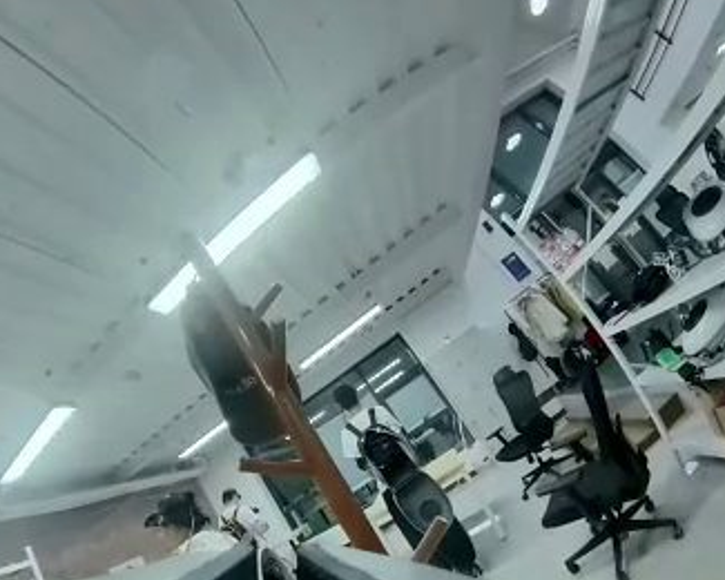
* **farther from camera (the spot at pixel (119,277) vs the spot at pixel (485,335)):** spot at pixel (485,335)
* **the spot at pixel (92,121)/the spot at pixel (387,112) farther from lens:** spot at pixel (387,112)
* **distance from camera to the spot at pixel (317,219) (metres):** 2.69
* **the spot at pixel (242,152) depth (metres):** 1.39
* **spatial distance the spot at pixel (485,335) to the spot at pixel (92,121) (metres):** 5.10
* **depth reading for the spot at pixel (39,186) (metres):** 1.09
